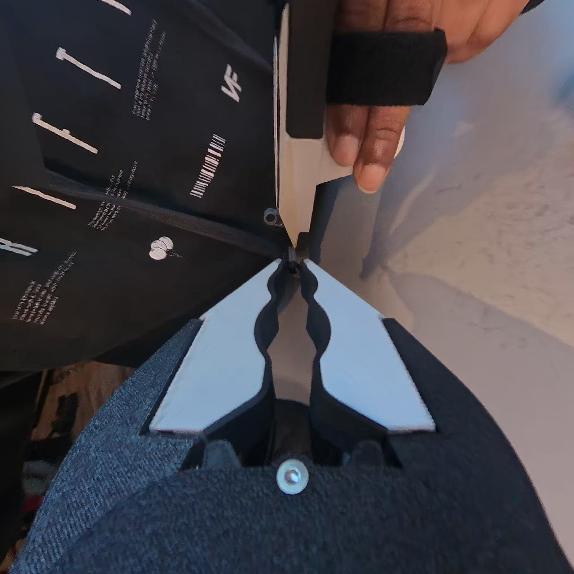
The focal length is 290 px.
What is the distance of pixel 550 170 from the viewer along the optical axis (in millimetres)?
148

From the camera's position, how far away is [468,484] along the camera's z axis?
0.173ft

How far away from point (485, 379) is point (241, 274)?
183mm

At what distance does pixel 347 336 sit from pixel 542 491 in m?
0.129

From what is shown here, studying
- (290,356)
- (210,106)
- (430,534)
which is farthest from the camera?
(290,356)

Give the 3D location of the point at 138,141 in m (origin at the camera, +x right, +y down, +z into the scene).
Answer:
(-0.094, -0.092, 0.186)

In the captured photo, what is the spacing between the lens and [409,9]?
3.86 inches

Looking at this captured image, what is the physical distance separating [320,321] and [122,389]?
6.2 centimetres

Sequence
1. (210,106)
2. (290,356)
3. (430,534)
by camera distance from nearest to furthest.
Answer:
(430,534), (210,106), (290,356)

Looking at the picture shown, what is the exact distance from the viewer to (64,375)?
2.888 metres

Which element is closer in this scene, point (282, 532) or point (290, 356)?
point (282, 532)

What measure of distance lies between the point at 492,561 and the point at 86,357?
0.890 feet

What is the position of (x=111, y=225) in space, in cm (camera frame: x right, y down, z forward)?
(-11.5, -4.1, 19.4)

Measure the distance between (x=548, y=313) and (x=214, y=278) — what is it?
0.698ft

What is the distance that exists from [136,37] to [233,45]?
0.060 meters

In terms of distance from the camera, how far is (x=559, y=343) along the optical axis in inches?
5.16

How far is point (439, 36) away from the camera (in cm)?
9.5

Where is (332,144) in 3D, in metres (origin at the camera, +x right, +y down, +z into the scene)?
(0.021, -0.064, 0.129)

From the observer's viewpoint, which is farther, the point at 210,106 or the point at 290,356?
the point at 290,356

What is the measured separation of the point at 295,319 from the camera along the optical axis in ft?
0.861

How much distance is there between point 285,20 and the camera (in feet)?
0.349

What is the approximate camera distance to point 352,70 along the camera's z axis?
104 mm
